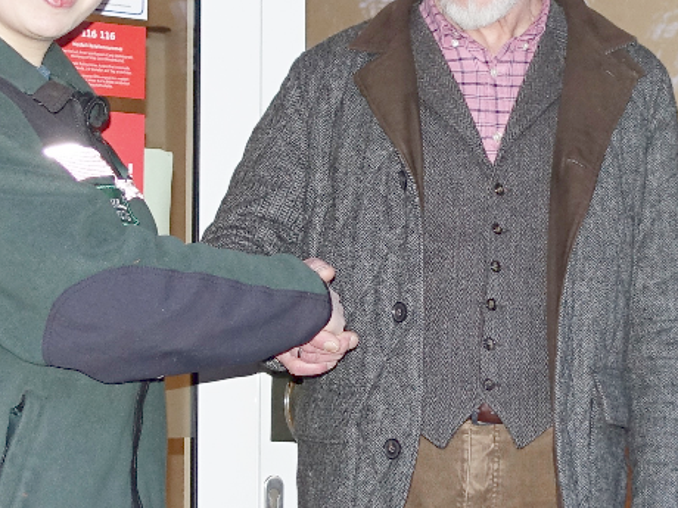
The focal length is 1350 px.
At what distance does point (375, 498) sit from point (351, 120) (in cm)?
57

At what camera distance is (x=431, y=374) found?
6.44 ft

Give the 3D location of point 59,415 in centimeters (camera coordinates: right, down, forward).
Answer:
(-30, 17, 143)

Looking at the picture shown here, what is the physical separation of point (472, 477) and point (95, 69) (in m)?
0.97

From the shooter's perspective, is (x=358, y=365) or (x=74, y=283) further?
(x=358, y=365)

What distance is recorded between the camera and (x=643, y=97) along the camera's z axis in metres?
2.10

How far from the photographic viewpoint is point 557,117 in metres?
2.03

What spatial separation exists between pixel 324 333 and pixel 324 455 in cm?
32

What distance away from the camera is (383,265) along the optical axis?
1992 millimetres

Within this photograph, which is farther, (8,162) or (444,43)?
(444,43)

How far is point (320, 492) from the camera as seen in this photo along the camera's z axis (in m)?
1.98

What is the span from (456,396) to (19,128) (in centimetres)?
80

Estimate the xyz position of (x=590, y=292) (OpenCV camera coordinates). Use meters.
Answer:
(0.36, 0.06, 1.98)

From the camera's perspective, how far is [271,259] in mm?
1589

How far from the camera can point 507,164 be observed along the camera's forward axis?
201 cm

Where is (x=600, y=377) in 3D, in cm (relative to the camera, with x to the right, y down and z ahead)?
(38, 18, 197)

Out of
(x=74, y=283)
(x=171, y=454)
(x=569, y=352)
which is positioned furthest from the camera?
(x=171, y=454)

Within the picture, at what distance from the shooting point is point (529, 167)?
2010 millimetres

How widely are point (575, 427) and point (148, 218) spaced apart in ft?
2.32

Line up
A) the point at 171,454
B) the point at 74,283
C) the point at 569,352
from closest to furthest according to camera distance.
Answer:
the point at 74,283, the point at 569,352, the point at 171,454

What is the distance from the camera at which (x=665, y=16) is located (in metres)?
2.99

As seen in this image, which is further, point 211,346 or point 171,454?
point 171,454

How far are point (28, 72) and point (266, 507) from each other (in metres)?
1.12
